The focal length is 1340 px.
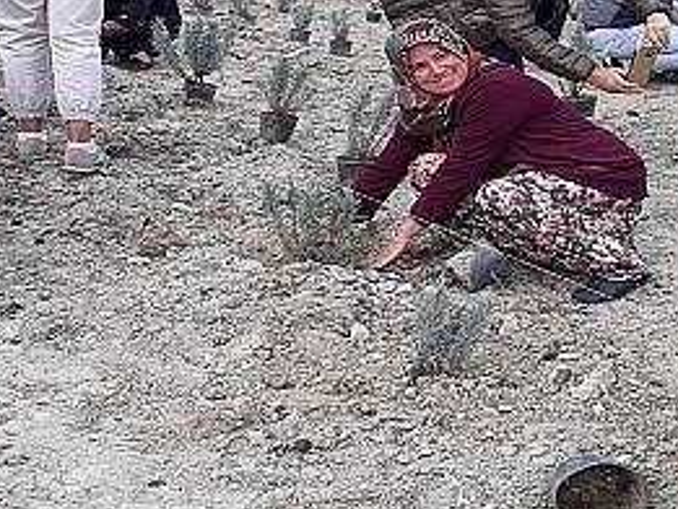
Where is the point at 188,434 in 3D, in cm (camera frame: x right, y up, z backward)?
(-36, -44, -326)

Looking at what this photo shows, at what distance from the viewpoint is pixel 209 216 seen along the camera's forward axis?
4.82 m

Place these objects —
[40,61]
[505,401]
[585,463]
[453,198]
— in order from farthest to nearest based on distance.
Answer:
[40,61], [453,198], [505,401], [585,463]

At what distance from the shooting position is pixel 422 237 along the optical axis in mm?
4259

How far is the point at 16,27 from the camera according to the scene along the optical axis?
16.1 feet

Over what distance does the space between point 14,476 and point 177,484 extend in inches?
14.7

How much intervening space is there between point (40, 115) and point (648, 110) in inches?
124

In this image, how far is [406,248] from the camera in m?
4.27

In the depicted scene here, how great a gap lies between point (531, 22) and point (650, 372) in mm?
1504

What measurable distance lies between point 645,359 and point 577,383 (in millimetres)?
254

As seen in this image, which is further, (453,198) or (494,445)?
(453,198)

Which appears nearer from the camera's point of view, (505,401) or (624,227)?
(505,401)

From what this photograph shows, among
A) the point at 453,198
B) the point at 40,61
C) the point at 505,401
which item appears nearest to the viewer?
the point at 505,401

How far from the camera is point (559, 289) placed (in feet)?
13.5

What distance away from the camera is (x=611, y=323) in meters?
3.87

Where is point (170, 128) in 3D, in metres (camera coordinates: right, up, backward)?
(-0.75, 0.56, -5.99)

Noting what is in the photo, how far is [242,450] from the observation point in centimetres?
318

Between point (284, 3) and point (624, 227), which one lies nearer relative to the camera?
point (624, 227)

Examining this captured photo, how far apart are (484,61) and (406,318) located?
3.22 feet

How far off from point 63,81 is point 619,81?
6.65ft

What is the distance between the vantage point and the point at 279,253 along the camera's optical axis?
4427 millimetres

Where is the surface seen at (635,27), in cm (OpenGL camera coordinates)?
(166, 127, -741)

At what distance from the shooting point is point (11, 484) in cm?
303
